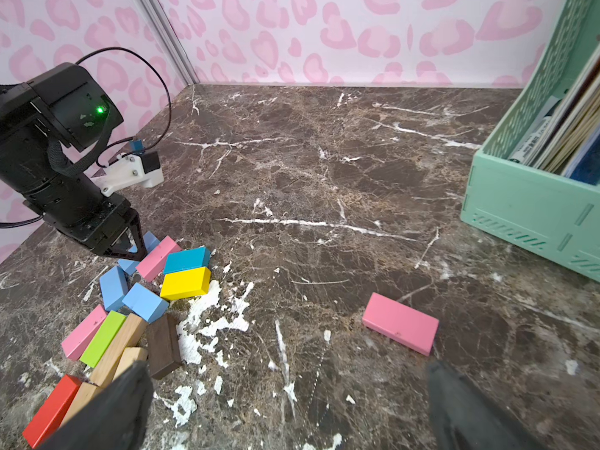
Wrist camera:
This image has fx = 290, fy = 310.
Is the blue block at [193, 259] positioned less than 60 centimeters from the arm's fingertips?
yes

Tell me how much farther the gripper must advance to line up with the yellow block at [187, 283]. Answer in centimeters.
About 22.3 centimeters, forward only.

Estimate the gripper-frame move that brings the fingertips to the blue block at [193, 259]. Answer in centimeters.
In the gripper's frame, the offset from the fingertips to the blue block at [193, 259] is 12.9 centimeters to the left, 13.3 centimeters down and 25.4 centimeters forward.

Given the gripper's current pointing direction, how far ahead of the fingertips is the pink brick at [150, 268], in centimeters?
26.3 centimeters forward.

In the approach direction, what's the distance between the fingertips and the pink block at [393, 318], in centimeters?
13.3 centimeters from the fingertips.

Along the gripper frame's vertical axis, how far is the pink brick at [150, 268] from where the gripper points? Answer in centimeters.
The up/down offset of the pink brick at [150, 268] from the tool axis, in the gripper frame, is 15.3 centimeters down.

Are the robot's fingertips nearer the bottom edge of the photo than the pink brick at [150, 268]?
Yes.

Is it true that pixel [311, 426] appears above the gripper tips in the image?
No.

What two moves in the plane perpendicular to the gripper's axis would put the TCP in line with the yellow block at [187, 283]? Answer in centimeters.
The gripper should go 12.9 centimeters to the left and 14.6 centimeters down.

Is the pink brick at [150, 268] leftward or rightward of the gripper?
I'd say left.

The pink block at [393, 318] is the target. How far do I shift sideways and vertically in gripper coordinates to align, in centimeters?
In the end effector's frame, pointing the fingers straight at the pink block at [393, 318] calls for a shift of 9.6 centimeters to the right and 10.9 centimeters down.

